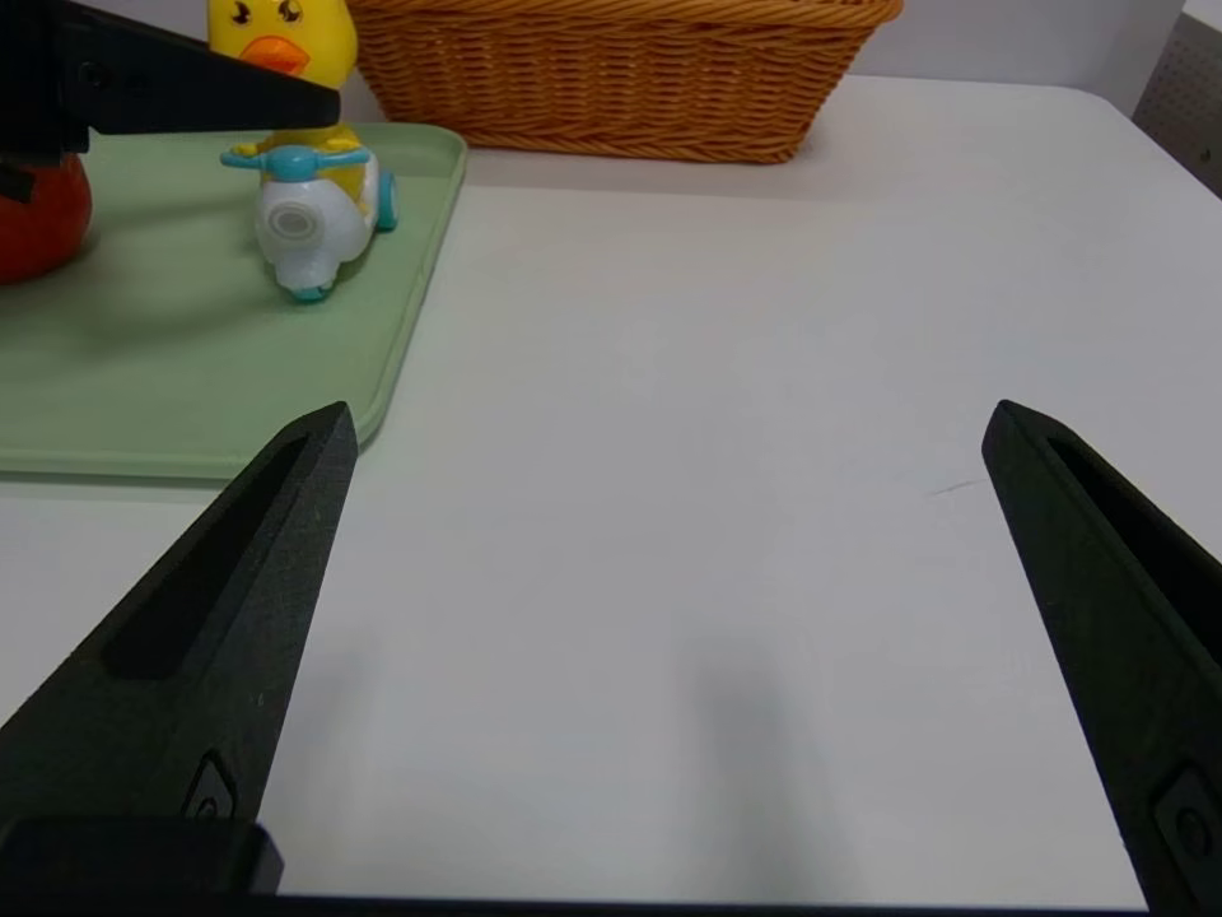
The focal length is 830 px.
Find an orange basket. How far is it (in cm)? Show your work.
Pixel: (615, 78)
Endpoints: (368, 81), (836, 81)
Apparent size = 836 - 368 = 468 px
Physical size: about 23.7 cm
Distance = focal length * physical size / apparent size = 830 * 23.7 / 468 = 42.0 cm
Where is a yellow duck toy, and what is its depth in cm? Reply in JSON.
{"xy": [275, 42], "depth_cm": 28.0}
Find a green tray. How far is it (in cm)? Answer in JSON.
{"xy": [127, 367], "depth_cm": 29.8}
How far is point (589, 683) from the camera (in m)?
0.212
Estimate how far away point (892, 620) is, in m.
0.229
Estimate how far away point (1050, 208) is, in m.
0.424
